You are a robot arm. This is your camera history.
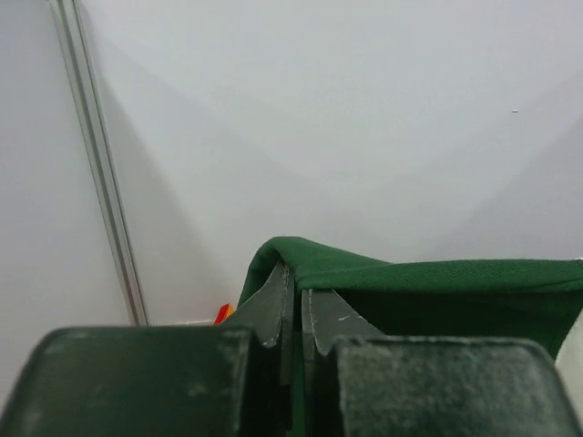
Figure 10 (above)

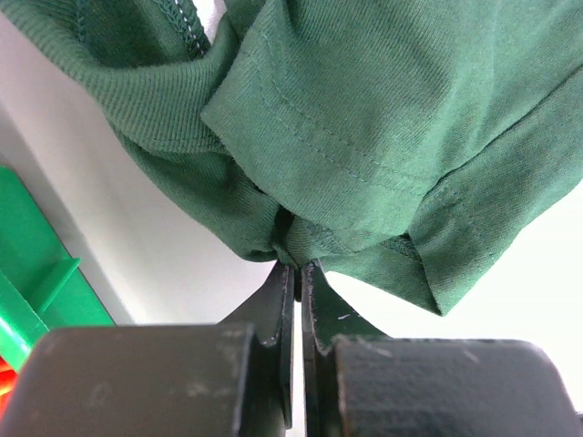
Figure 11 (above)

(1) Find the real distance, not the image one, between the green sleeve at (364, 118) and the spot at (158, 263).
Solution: 13.0cm
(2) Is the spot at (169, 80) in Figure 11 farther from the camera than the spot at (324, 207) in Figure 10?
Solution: No
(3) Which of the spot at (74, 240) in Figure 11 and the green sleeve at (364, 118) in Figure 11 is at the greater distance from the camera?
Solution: The spot at (74, 240) in Figure 11
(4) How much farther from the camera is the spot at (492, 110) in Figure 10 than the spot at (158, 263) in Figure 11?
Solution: 52.7cm
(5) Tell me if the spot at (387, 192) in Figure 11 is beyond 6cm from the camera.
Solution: Yes
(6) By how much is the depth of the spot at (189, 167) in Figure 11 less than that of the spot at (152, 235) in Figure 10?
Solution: 61.0cm
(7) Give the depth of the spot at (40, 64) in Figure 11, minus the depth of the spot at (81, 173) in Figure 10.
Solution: -48.4cm
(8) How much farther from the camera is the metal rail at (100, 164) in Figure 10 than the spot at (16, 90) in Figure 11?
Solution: 51.8cm
